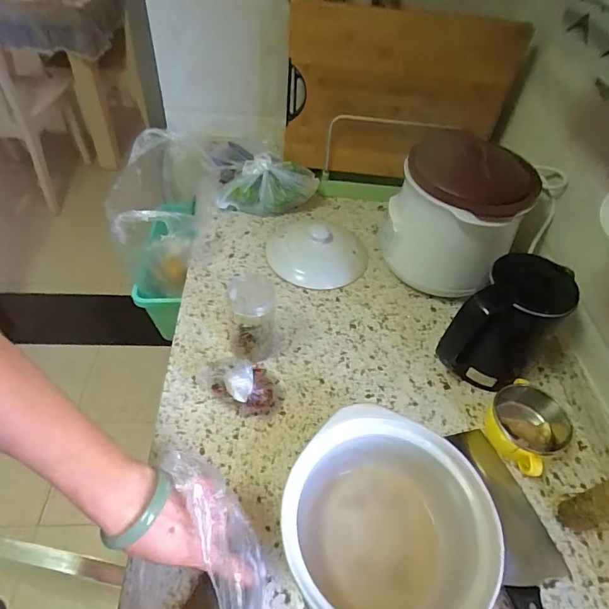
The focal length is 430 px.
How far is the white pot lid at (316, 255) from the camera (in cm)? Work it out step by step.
Edges: (265, 254), (366, 254)
Physical span ≈ 18.4 cm
Span in the image = 366 - 265 = 101 px
Depth = focal length * physical span / span in the image = 430 * 18.4 / 101 = 78.3 cm
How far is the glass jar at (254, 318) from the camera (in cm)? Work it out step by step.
Edges: (253, 274), (253, 364)
Physical span ≈ 12.6 cm
Span in the image = 364 - 274 = 90 px
Depth = focal length * physical span / span in the image = 430 * 12.6 / 90 = 60.2 cm
